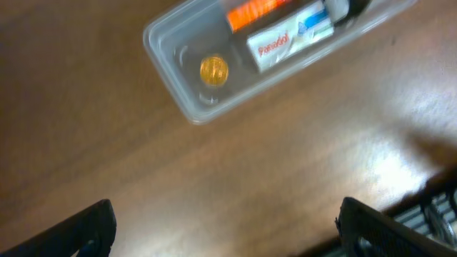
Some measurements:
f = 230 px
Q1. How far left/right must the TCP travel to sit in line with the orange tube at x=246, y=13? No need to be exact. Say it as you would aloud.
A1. Twenty-six millimetres right

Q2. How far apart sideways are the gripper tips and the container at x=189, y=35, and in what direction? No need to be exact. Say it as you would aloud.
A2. Sixty millimetres left

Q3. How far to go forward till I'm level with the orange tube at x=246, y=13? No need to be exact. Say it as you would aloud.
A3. Three hundred eight millimetres

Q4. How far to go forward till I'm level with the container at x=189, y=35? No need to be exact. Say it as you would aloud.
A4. Three hundred seven millimetres

